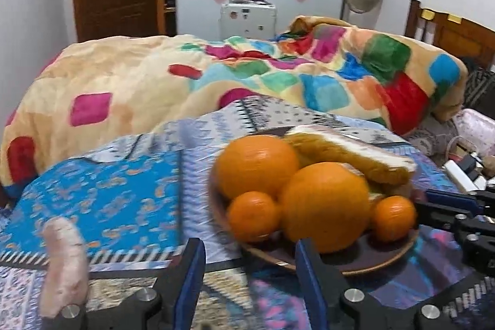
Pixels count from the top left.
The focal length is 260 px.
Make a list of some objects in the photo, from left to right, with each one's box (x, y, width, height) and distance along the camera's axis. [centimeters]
brown plate: [208, 127, 209, 148], 17.5 cm
orange fruit: [214, 135, 85, 65], 18.4 cm
orange fruit: [227, 192, 53, 51], 16.4 cm
orange fruit: [280, 162, 90, 91], 14.9 cm

